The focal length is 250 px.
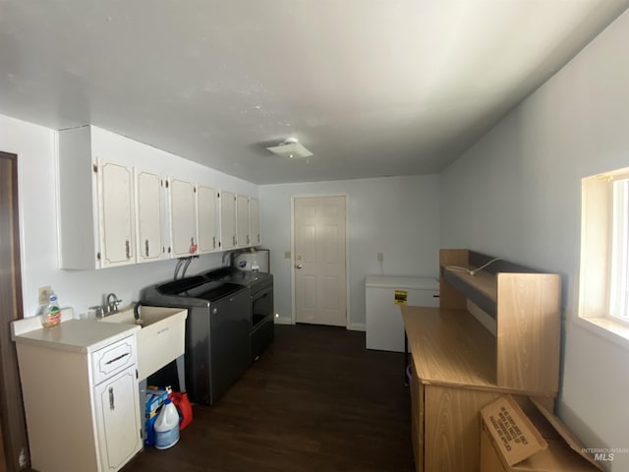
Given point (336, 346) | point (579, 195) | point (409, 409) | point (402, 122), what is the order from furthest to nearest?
point (336, 346) → point (409, 409) → point (402, 122) → point (579, 195)

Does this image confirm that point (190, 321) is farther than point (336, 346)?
No

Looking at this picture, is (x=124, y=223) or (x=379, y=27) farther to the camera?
(x=124, y=223)

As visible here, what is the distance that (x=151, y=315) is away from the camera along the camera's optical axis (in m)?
2.29

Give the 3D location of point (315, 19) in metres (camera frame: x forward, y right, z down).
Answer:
(0.87, 0.01, -0.75)

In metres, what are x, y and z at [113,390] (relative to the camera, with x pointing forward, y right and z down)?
(1.58, -1.26, 0.97)

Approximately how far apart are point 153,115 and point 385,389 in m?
2.97

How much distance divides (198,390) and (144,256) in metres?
1.28

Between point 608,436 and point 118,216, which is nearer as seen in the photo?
point 608,436

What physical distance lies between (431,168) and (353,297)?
2137 millimetres

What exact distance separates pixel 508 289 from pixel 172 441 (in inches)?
95.7

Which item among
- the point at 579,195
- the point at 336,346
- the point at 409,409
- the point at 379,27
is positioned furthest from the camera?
the point at 336,346

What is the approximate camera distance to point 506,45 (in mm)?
1013

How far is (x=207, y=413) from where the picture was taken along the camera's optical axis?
7.11 ft

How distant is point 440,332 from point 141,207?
8.55 ft

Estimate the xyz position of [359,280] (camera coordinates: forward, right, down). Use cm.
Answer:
(386, 69, 69)

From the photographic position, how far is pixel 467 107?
61.2 inches

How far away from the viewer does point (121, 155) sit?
6.39ft

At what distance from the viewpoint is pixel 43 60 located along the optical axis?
105 centimetres

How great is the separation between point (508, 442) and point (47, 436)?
2.59 m

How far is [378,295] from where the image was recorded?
3.31m

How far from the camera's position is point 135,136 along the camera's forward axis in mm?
1966

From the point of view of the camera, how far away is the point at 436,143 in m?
2.24
